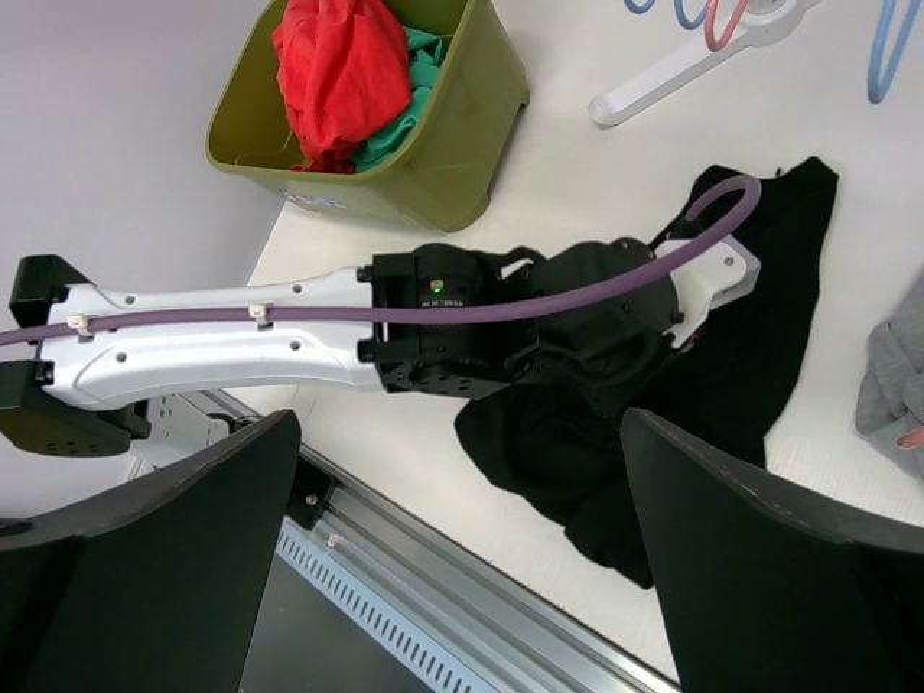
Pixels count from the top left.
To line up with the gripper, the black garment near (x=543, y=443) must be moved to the left in this image.
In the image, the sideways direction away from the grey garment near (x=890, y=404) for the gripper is left.
